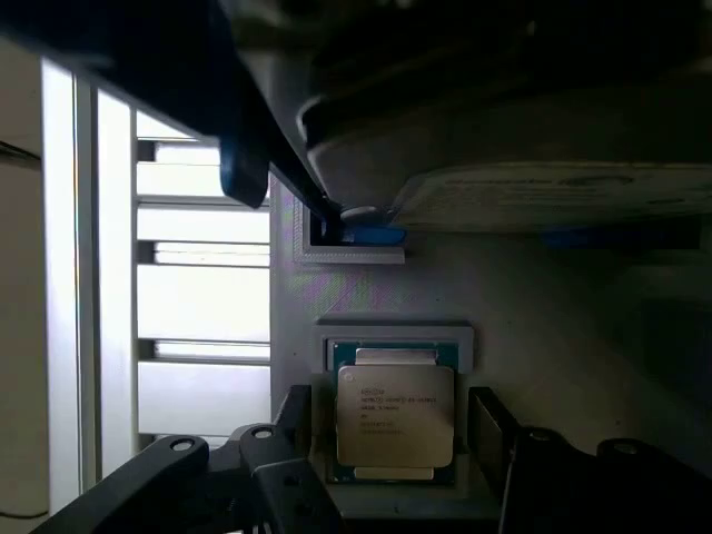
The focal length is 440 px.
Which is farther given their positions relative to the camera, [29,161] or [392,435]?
[29,161]

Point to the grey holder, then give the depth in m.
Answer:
[367, 292], 0.164 m

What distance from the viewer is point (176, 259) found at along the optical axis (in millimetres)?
174

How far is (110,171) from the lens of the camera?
169mm

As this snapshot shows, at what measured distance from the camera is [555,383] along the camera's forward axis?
0.545 ft

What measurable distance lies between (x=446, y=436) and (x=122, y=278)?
0.448ft

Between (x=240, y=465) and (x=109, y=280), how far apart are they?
11.3cm

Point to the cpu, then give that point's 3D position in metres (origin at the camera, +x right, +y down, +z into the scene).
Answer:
(396, 414), at (0.014, 0.050, 0.152)

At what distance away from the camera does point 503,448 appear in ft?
0.357

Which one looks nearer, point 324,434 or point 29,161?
point 324,434

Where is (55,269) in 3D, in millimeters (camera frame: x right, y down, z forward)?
(-116, -1, 168)

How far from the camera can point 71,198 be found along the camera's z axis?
167mm

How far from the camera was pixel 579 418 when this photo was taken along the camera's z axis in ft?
0.547

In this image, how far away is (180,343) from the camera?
0.175 metres

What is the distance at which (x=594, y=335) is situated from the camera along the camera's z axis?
0.540 ft

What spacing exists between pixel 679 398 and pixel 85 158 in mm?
246

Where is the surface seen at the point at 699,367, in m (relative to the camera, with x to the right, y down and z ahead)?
(0.130, 0.036, 0.163)

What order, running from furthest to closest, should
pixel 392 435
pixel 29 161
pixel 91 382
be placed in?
pixel 29 161 > pixel 91 382 > pixel 392 435

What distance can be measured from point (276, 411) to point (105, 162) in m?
0.117
